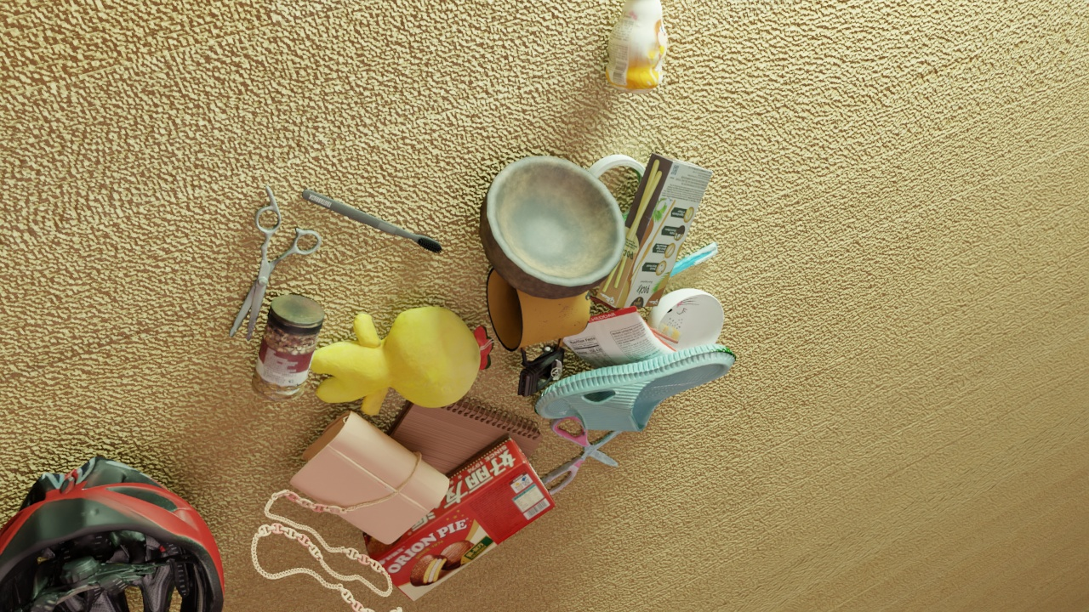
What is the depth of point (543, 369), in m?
0.984
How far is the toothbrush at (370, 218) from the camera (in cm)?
83.5
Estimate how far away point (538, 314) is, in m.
0.879
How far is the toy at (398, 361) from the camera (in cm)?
89.5
